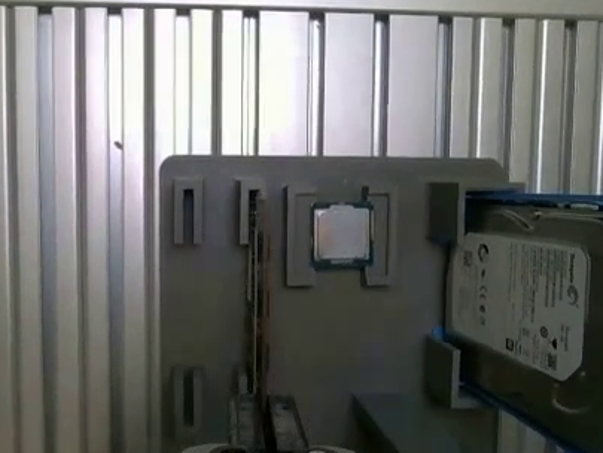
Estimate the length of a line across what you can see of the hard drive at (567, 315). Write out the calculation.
Actual size ≈ 10.5 cm
Opposite edges: (564, 445), (570, 199)
Apparent size = √((570 − 564)² + (445 − 199)²) = 246 px
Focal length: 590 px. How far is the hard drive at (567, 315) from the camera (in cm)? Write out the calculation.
Distance = focal length × actual size / apparent size = 590 × 10.5 / 246 = 25.2 cm
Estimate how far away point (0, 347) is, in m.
0.347
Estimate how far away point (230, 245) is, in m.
0.345
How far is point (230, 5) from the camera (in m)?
0.343
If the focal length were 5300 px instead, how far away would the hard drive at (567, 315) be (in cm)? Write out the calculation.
Distance = focal length × actual size / apparent size = 5300 × 10.5 / 246 = 226.2 cm
